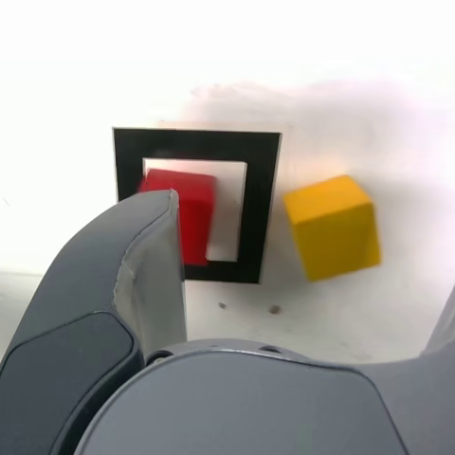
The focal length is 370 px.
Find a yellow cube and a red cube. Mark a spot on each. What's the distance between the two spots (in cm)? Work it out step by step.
Yellow cube: at (333, 228), depth ≈ 19.3 cm
Red cube: at (194, 203), depth ≈ 19.2 cm
Gap across the image ≈ 7.4 cm
Depth gap = 19.3 - 19.2 = 0.1 cm
Total distance = √(gap across the image² + depth gap²) = √(7.4² + 0.1²) = 7.4 cm
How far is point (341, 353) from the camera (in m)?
0.284
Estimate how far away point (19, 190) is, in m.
0.242
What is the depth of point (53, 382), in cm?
6.4
